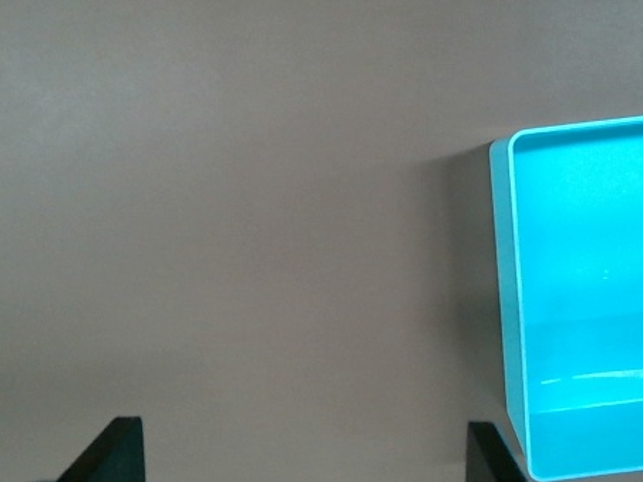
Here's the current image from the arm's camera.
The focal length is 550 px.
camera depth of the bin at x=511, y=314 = 52.1 cm
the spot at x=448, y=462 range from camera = 61.0 cm
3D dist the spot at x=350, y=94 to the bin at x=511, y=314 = 26.4 cm
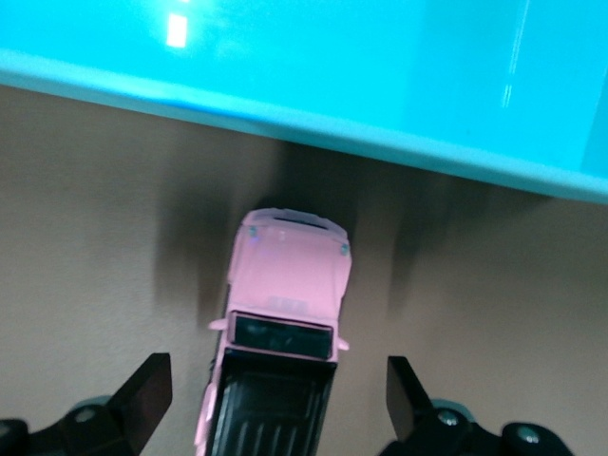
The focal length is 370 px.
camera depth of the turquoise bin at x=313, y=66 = 17.7 cm
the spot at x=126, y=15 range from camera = 16.4 cm
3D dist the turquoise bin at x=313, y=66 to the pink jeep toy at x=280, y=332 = 12.5 cm
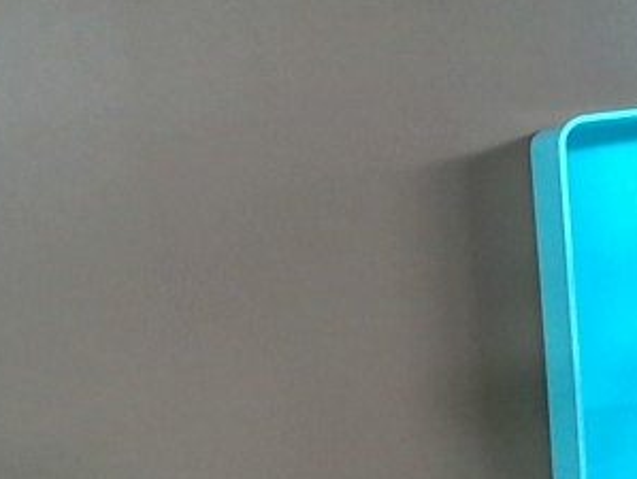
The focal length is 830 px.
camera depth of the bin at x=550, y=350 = 55.5 cm
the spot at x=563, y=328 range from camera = 50.9 cm
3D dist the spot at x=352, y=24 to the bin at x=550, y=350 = 25.4 cm
